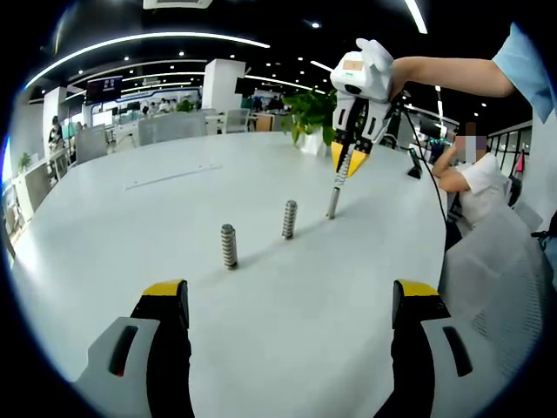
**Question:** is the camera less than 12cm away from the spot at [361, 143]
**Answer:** No

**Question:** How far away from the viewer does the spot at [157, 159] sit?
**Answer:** That's 54.2cm.

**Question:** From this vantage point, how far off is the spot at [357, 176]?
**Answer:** Somewhere near 56.6cm.

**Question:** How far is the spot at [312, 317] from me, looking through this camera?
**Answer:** About 15.6cm from the camera.

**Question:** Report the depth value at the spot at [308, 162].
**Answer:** Somewhere near 63.6cm.

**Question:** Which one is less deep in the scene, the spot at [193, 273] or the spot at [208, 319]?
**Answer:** It's the spot at [208, 319].

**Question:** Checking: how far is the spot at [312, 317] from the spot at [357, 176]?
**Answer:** Best guess: 50.1cm.

